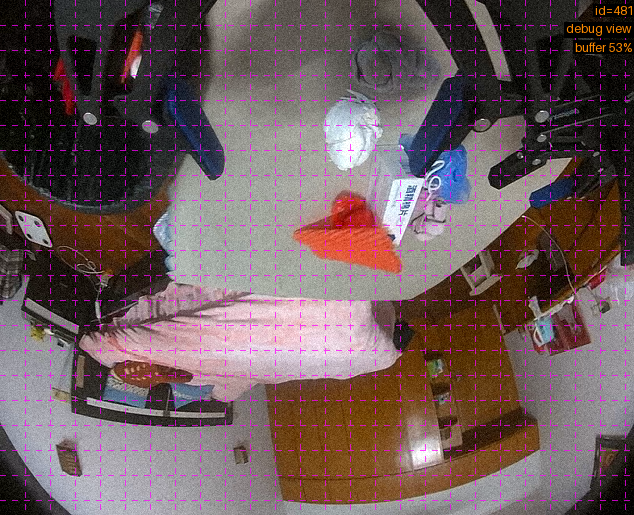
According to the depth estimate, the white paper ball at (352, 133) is 16.6 cm from the camera.
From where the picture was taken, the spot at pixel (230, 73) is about 14.3 cm away.
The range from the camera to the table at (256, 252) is 34.1 cm.
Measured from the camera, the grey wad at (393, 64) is 12.2 cm away.
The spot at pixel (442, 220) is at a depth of 29.5 cm.
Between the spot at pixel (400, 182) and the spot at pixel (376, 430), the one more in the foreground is the spot at pixel (400, 182).
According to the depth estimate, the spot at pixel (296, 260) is 37.1 cm from the camera.
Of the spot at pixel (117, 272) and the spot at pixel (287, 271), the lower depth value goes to the spot at pixel (287, 271).
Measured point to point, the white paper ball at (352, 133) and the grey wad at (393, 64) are 6.2 cm apart.
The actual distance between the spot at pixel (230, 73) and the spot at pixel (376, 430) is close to 339.2 cm.
